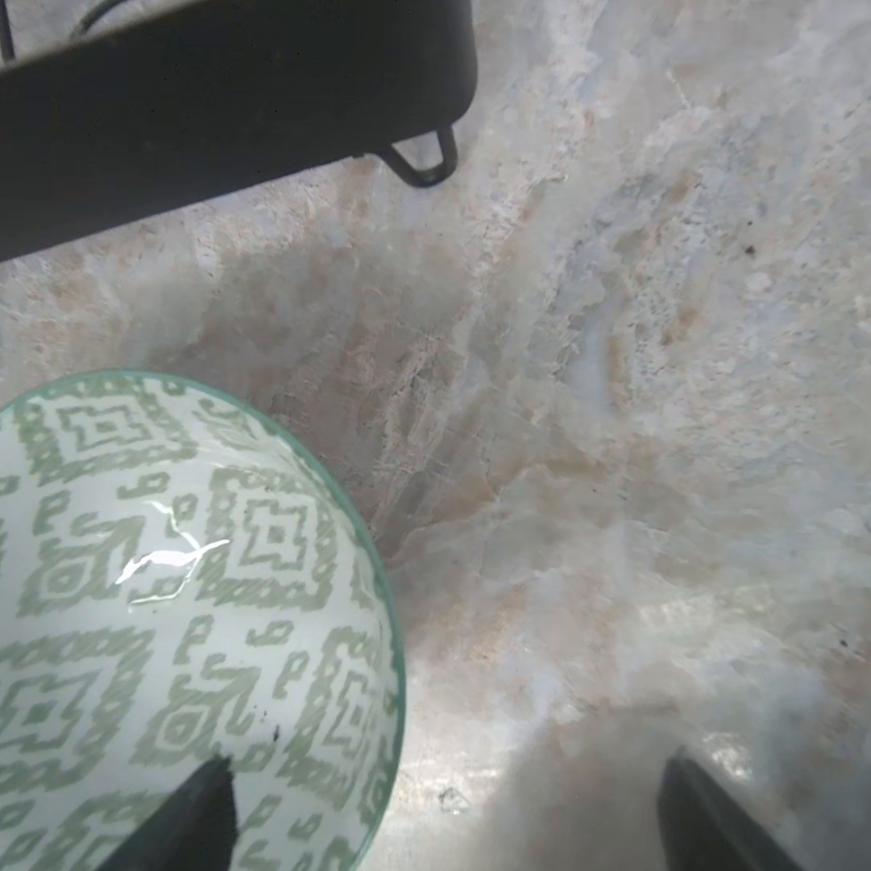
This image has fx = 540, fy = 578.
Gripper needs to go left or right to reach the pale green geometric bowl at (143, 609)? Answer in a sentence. With the gripper as reference, the pale green geometric bowl at (143, 609) sits to the left.
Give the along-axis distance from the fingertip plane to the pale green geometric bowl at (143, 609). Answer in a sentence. The pale green geometric bowl at (143, 609) lies ahead of the gripper tips, along the gripper axis, by 7.1 centimetres.
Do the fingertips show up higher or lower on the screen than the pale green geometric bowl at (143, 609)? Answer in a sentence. The fingertips are lower in the frame.
